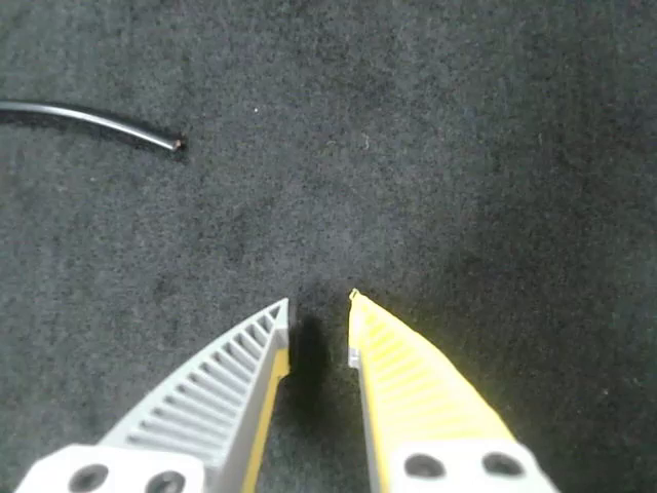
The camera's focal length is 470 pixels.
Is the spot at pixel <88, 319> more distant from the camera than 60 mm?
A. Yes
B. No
A.
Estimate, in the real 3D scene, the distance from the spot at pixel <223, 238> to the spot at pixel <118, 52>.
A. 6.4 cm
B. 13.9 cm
A.
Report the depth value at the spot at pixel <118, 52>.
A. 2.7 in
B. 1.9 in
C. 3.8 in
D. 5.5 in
D.
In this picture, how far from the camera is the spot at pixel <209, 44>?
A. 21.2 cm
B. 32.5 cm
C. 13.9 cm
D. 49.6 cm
C.
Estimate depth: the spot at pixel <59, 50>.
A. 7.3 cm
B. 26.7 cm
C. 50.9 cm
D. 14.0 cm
D.
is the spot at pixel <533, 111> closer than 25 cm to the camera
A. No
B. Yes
B.
